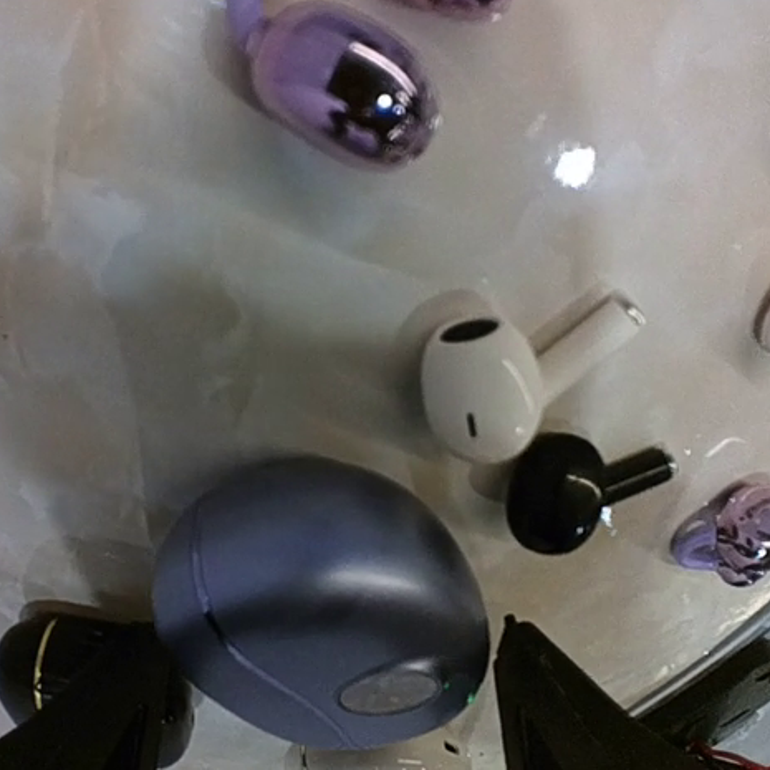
### To end up at the black earbud at 562,484, does the greyish-lavender clip-shaped earbud at 335,75 have to move farther from the camera or closer to it?
Farther

### Using the black earbud at 562,484 as the anchor, say whether the greyish-lavender clip-shaped earbud at 335,75 is right or left of it in the image.
Left

### On the screen, which way vertically is the greyish-lavender clip-shaped earbud at 335,75 from the black earbud at 562,484? Up or down?
Up

